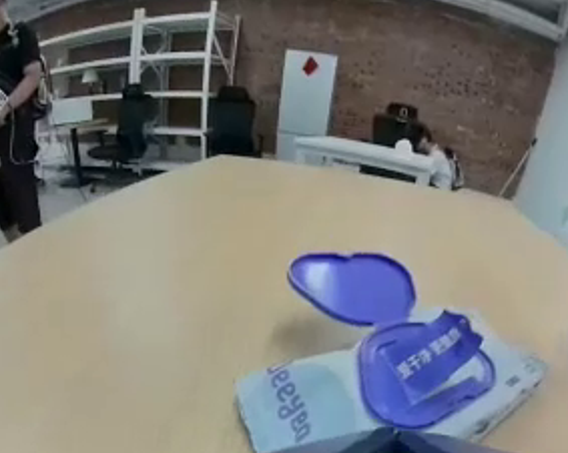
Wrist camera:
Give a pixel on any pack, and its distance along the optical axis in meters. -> (382, 377), 0.17 meters
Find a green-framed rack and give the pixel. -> green-framed rack not visible
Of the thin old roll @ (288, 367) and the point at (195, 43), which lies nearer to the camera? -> not found
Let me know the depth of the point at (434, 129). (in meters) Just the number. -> 3.58
